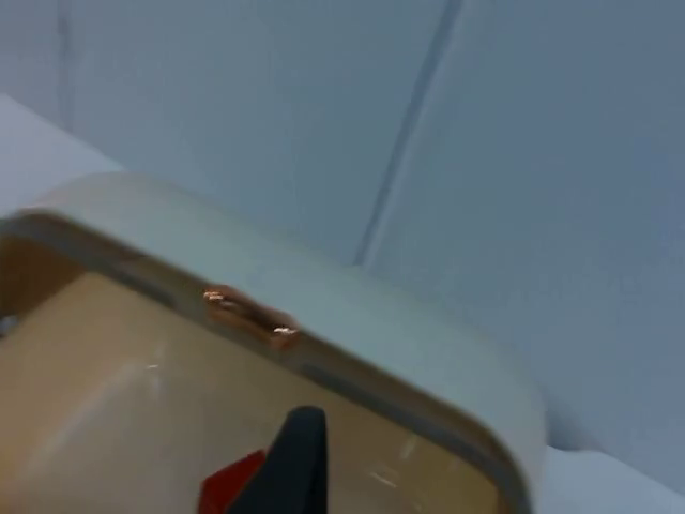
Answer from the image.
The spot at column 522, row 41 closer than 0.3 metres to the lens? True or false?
False
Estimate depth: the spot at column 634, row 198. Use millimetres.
About 463 millimetres
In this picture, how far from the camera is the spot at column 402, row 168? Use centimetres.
About 55.3 centimetres
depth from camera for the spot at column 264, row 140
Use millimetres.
About 619 millimetres
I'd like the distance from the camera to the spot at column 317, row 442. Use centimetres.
About 10.0 centimetres
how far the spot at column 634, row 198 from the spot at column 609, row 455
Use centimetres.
About 27.3 centimetres
